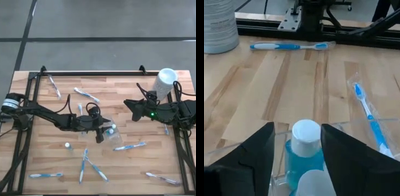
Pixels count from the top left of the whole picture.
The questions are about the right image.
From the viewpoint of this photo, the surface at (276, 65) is 37 centimetres away.
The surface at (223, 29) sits 37 centimetres from the camera.
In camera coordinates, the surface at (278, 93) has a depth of 31 centimetres.
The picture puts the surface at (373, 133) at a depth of 26 centimetres.
